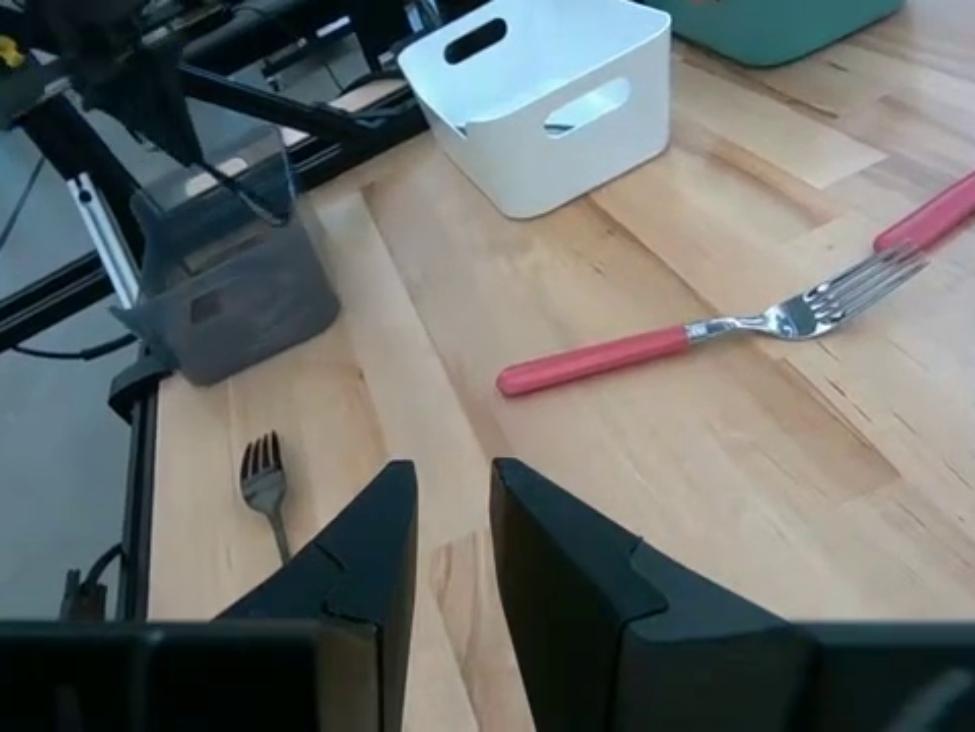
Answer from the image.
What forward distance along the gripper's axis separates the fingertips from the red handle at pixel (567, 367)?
0.221 m

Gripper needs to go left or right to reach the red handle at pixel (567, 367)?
right

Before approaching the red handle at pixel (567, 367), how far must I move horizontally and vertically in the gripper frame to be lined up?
right by 0.076 m; down by 0.061 m

